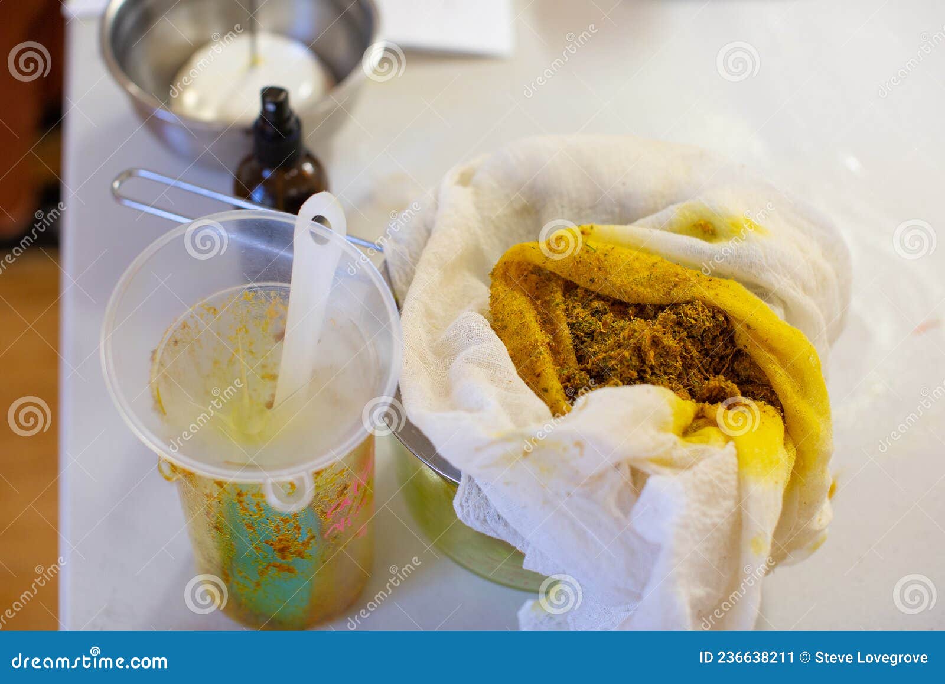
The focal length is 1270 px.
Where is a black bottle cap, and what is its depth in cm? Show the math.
Location: (276, 130)
Endpoints: (274, 86), (278, 167)
Apparent size = √((278 - 274)² + (167 - 86)²) = 81 px
Actual size ≈ 5.0 cm
Depth = focal length × actual size / apparent size = 1270 × 5.0 / 81 = 78.4 cm
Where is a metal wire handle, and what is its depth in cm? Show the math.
Location: (195, 191)
Endpoints: (111, 182), (382, 248)
Apparent size = √((382 - 111)² + (248 - 182)²) = 279 px
Actual size ≈ 16.4 cm
Depth = focal length × actual size / apparent size = 1270 × 16.4 / 279 = 74.7 cm
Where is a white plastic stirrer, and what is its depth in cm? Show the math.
Location: (308, 292)
Endpoints: (282, 402), (325, 192)
Apparent size = √((325 - 282)² + (402 - 192)²) = 214 px
Actual size ≈ 10.5 cm
Depth = focal length × actual size / apparent size = 1270 × 10.5 / 214 = 62.3 cm
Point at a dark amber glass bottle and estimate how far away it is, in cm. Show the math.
Location: (279, 159)
Endpoints: (272, 86), (283, 210)
Apparent size = √((283 - 272)² + (210 - 86)²) = 124 px
Actual size ≈ 8.0 cm
Depth = focal length × actual size / apparent size = 1270 × 8.0 / 124 = 81.9 cm
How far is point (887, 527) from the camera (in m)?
0.791
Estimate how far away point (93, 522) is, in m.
0.775
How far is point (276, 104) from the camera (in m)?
0.781
